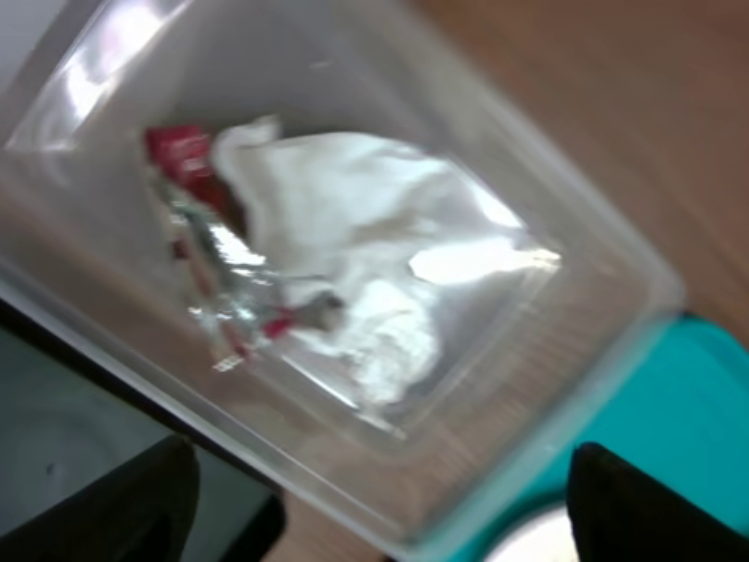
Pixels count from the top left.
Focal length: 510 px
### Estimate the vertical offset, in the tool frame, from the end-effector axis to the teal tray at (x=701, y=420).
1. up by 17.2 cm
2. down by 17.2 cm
2.

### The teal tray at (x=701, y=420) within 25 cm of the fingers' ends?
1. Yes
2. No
2.

